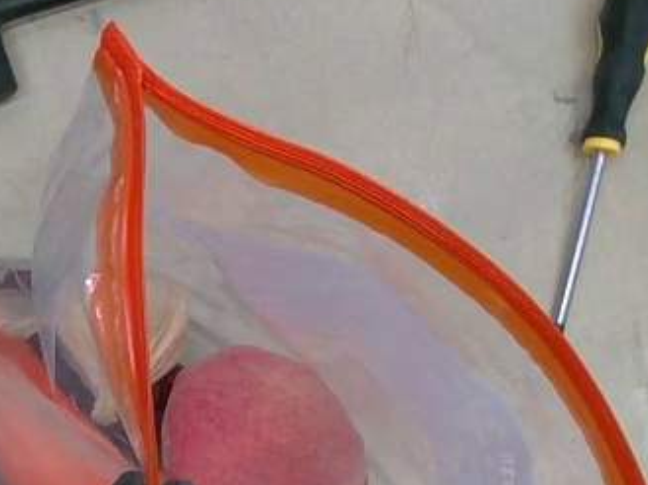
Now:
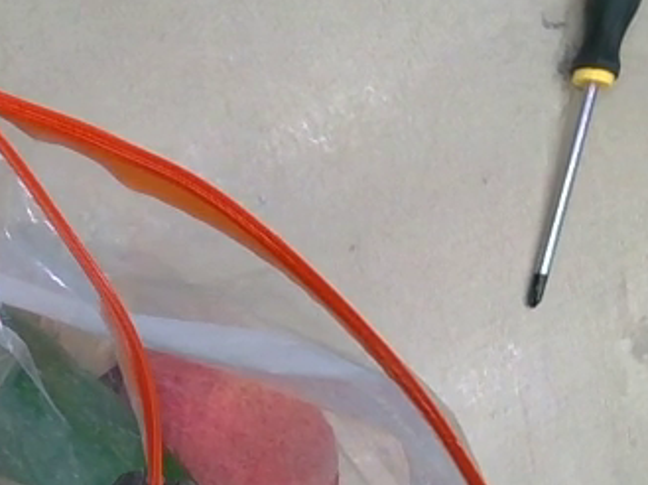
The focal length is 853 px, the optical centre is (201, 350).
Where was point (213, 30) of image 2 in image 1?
[255, 100]
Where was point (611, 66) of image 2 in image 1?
[617, 135]
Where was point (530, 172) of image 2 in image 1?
[546, 231]
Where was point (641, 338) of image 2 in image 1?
out of view
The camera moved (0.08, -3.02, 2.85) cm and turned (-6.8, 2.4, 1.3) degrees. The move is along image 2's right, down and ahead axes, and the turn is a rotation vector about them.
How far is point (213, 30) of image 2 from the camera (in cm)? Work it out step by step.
In image 1: (255, 100)
Lens distortion: small
With the camera's turn undone = (255, 100) rotated by (6.8, -2.4, -1.3) degrees = (214, -15)
Disparity in y = -15 - 30 = -45 px
Pixels from centre = -15 - 350 = -365 px
Depth = (focal length · move down - pixels from centre · move ahead) / disparity = (853 · (-3.02) - (-365) · 2.85) / (-45) = (-2576.06 - (-1040.25)) / (-45) = -1535.81 / (-45) = 34.1 cm
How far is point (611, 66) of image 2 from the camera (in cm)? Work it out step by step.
In image 1: (617, 135)
Lens distortion: small
With the camera's turn undone = (617, 135) rotated by (6.8, -2.4, -1.3) degrees = (582, 20)
Disparity in y = 20 - 66 = -46 px
Pixels from centre = 20 - 350 = -330 px
Depth = (focal length · move down - pixels from centre · move ahead) / disparity = (853 · (-3.02) - (-330) · 2.85) / (-46) = (-2576.06 - (-940.5)) / (-46) = -1635.56 / (-46) = 35.6 cm
